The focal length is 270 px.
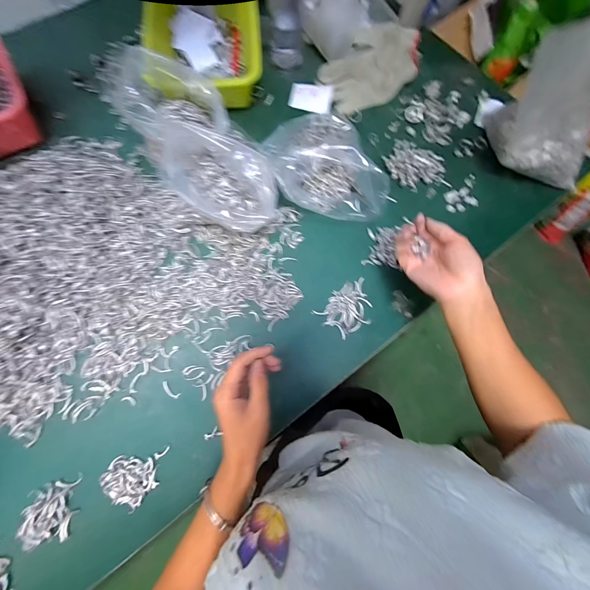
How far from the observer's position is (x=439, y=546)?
0.155 meters

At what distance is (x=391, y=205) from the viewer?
0.463m

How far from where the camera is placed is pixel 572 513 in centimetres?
18.7

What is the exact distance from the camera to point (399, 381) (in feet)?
3.561

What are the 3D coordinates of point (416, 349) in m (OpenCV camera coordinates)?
(0.493, 0.221, 1.082)

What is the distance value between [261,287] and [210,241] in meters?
0.116

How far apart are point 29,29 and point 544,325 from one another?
191.9cm

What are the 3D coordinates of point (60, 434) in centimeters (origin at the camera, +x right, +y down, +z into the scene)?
(-32.2, 19.1, 36.6)

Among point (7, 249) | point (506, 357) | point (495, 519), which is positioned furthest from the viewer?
point (7, 249)

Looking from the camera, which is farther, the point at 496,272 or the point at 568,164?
the point at 496,272

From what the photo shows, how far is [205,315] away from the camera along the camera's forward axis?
408 mm

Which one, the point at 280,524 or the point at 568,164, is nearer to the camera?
the point at 280,524

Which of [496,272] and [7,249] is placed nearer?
[7,249]

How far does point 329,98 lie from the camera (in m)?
0.502

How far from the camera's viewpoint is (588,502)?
188mm

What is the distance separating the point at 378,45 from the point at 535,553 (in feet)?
2.303

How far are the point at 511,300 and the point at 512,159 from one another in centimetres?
106.3

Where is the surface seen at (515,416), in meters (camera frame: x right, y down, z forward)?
(0.251, 0.138, 0.303)

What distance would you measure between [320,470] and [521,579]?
13.4cm

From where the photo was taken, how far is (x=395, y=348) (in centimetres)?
108.0

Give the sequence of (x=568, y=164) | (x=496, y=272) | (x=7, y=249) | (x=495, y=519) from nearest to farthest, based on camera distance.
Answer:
1. (x=495, y=519)
2. (x=7, y=249)
3. (x=568, y=164)
4. (x=496, y=272)

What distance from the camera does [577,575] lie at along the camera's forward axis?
0.456 ft

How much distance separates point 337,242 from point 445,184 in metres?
0.226
